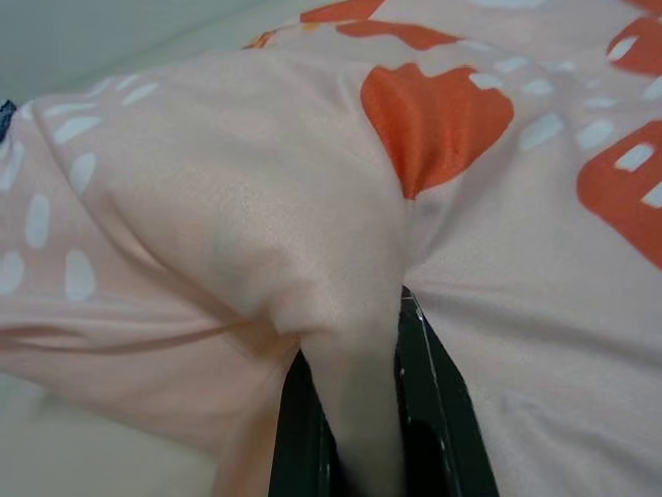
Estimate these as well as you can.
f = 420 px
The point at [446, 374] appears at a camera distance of 70 mm.
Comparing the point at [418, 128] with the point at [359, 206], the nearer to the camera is the point at [359, 206].
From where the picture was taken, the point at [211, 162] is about 88 mm away.
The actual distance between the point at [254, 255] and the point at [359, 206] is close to 23 mm.
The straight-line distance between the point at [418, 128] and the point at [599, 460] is 83 mm.
